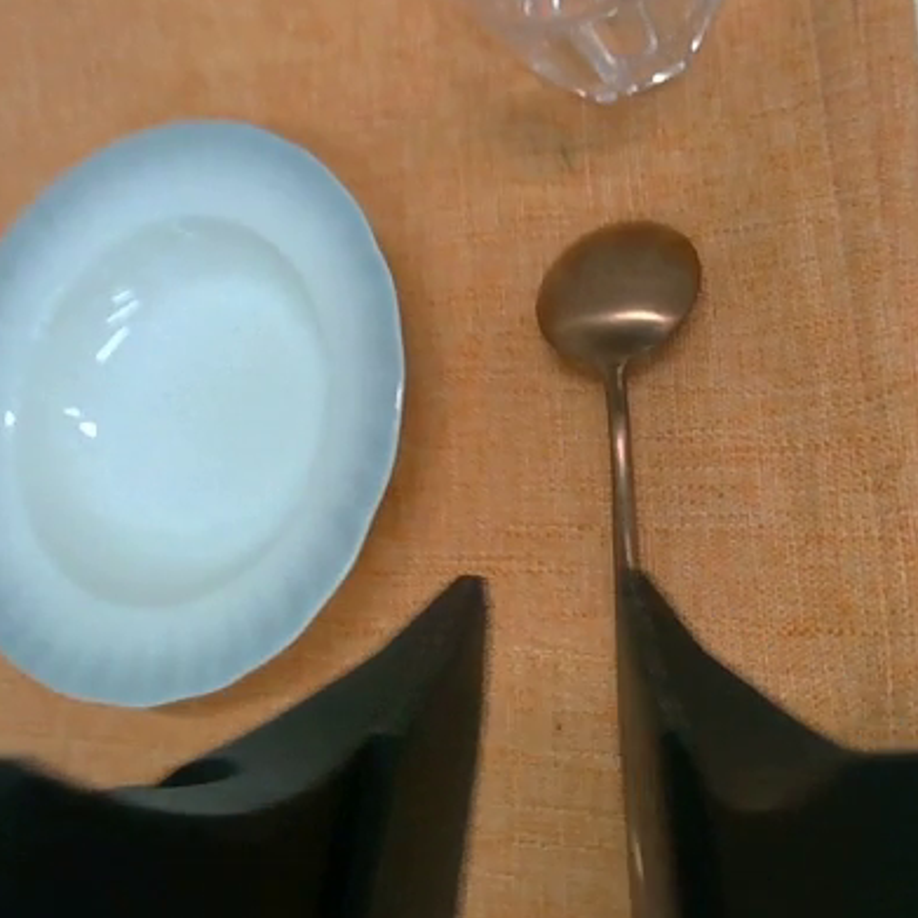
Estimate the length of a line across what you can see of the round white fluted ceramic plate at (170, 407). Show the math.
Real size ~ 17.8 cm
Edges: (126, 702), (208, 124)
Size in the image = sqrt((208 - 126)**2 + (702 - 124)**2) = 584 px
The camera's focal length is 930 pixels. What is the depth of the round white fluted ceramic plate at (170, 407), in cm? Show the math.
Depth = focal length * real size / size in the image = 930 * 17.8 / 584 = 28.3 cm
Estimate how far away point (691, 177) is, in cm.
27.1
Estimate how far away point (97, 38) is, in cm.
35.0
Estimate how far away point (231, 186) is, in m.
0.288
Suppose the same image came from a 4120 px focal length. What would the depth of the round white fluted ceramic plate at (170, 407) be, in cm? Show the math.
Depth = focal length * real size / size in the image = 4120 * 17.8 / 584 = 125.6 cm
